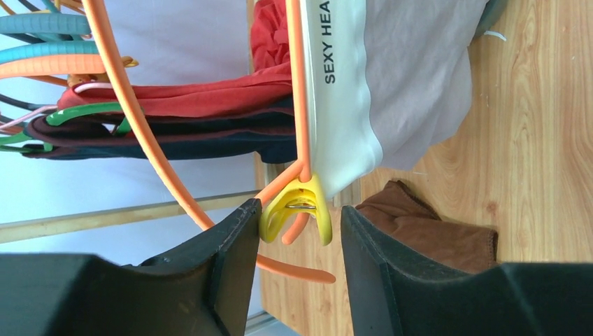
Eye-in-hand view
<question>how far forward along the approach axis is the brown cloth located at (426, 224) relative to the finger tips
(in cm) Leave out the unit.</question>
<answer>12.9</answer>
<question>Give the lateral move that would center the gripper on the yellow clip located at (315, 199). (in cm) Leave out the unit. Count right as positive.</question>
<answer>0.7</answer>
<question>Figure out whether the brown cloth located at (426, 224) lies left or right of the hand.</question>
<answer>right</answer>
